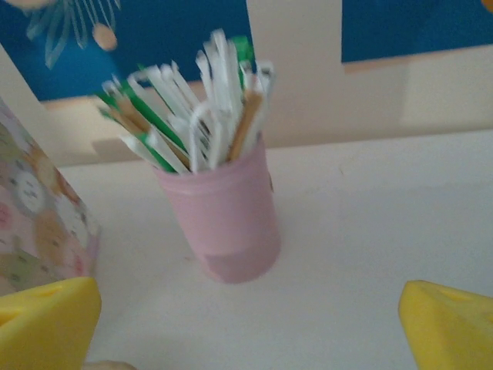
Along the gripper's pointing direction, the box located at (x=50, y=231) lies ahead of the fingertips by 0.19 meters.
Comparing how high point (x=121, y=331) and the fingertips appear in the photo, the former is lower.
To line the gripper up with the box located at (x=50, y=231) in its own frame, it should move 0.21 meters left and 0.11 meters down.
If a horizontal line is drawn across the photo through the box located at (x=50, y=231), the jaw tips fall below it.
